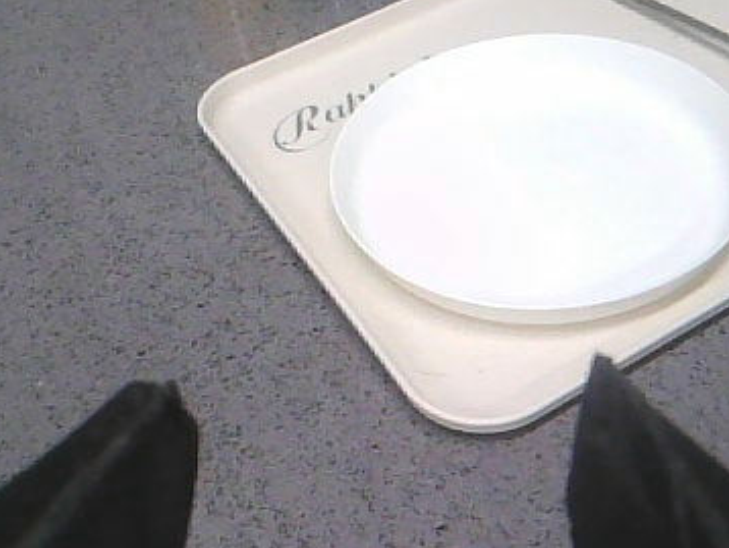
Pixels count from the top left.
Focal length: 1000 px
### Estimate depth: pixel (381, 280).
About 41.3cm.

### Is pixel (172, 304) nearer the camera than pixel (652, 21), or is it the reverse?
Pixel (172, 304) is the nearer one.

### Between pixel (420, 200) and pixel (654, 337), which is at greater depth?
I think pixel (420, 200).

### If I'm looking through this camera, how far away is pixel (45, 233)?
Approximately 46.8cm.

### need distance pixel (652, 21) to pixel (381, 280)
Roughly 22.5cm.

### Tell me the distance from the viewpoint to pixel (308, 489).
It's roughly 35.1cm from the lens.

### Report the point-to-point distance between pixel (420, 200) and pixel (172, 304).
Looks like 11.7cm.

